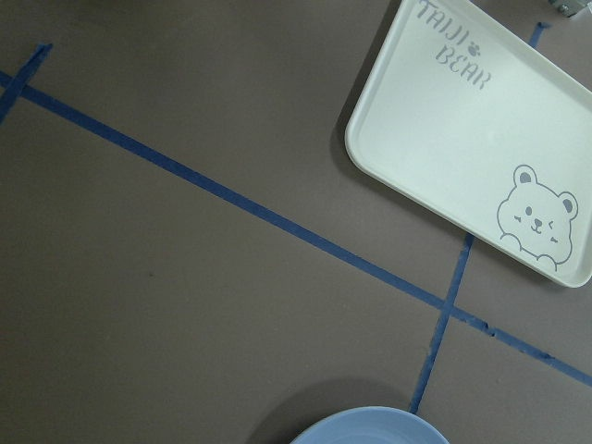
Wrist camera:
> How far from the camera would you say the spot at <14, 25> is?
~32 cm
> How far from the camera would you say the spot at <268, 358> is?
~35 cm
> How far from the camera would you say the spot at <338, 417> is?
~33 cm
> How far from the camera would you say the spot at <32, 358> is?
~30 cm
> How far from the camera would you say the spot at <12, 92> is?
~31 cm
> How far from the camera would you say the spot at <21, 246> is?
~30 cm
